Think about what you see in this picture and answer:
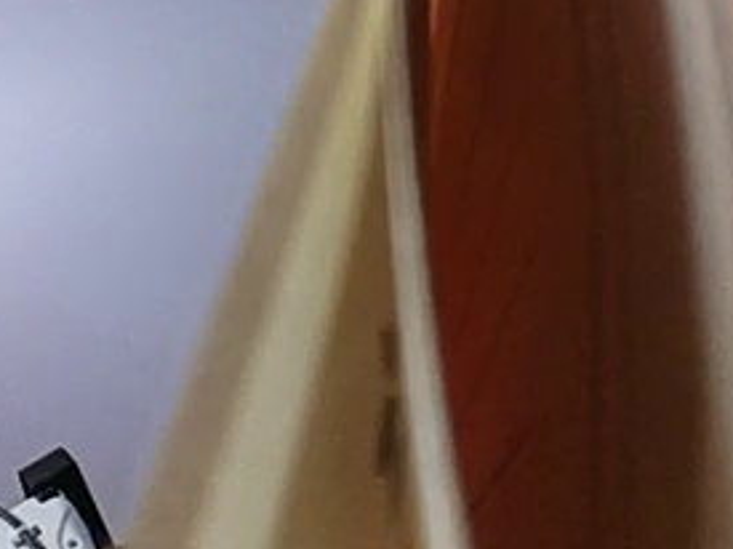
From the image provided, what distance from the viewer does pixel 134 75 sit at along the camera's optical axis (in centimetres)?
70.5

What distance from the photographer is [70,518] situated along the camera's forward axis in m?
0.456

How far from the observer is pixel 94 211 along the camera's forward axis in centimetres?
70.1

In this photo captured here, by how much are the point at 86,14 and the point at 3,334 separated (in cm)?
26.6

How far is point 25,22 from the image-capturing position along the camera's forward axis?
2.282ft

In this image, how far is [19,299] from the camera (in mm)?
694

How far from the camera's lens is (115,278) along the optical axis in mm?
702

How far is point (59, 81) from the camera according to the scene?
698 mm

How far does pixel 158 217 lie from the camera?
706 mm

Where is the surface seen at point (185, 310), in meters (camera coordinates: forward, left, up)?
(0.707, 0.141, -0.029)

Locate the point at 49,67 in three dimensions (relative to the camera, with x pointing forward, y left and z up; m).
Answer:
(0.698, 0.259, 0.161)

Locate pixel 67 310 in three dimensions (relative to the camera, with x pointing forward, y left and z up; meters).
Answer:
(0.698, 0.235, -0.032)

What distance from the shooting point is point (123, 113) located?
0.704 m
